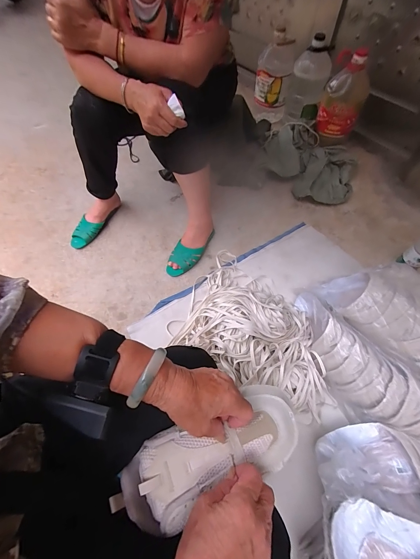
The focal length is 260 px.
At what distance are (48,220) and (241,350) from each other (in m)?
0.974

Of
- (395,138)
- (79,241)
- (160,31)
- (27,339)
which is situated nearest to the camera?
(27,339)

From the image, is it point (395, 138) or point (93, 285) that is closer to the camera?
point (93, 285)

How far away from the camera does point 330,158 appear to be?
1.084 meters

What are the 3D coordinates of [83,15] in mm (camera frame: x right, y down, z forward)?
(-267, -557, 543)

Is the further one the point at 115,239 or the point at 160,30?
the point at 115,239

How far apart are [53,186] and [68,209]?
0.172 m

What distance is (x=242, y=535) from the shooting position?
22.2cm

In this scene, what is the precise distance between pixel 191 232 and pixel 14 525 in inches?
29.39

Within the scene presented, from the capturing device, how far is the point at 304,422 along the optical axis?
26.22 inches

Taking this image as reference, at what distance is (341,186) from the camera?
3.352 ft

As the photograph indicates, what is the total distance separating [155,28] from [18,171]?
3.324ft

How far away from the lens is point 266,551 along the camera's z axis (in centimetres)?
22.8

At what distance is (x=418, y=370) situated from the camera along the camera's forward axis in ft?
1.906

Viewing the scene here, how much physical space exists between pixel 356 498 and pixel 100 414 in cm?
48.9

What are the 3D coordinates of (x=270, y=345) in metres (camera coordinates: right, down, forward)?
(0.160, 0.175, 0.683)

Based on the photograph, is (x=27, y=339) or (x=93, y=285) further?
(x=93, y=285)

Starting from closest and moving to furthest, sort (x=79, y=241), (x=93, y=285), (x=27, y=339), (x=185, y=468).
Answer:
(x=27, y=339), (x=185, y=468), (x=93, y=285), (x=79, y=241)

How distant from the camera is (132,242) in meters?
0.978

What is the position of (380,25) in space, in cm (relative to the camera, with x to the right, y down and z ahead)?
(65.4, -97.4, 98.6)

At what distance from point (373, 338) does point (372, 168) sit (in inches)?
33.03

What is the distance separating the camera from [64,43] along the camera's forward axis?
58.6 cm

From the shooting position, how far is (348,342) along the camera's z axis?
0.588 m
